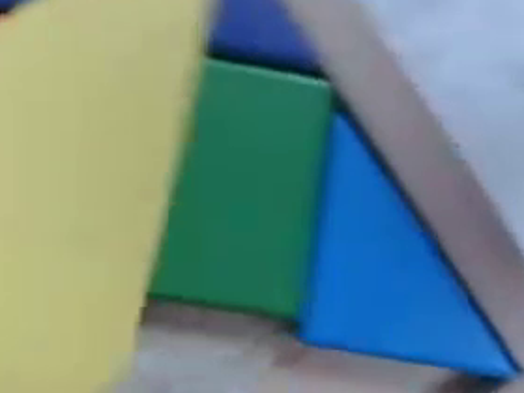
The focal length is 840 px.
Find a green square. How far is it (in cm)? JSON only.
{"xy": [232, 253], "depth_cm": 12.2}
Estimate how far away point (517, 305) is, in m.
0.127
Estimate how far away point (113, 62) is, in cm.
11.8
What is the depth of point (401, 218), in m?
0.125
